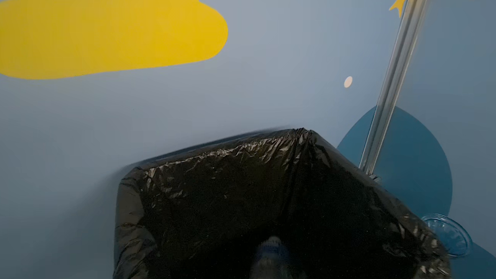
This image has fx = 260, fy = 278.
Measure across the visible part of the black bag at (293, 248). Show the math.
True size ≈ 32.8 cm
Edges: (115, 247), (444, 249)
Size in pixels = √((444 - 115)² + (249 - 247)²) = 329 px
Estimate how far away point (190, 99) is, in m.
0.361
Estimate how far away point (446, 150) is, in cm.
61.6
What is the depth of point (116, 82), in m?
0.296
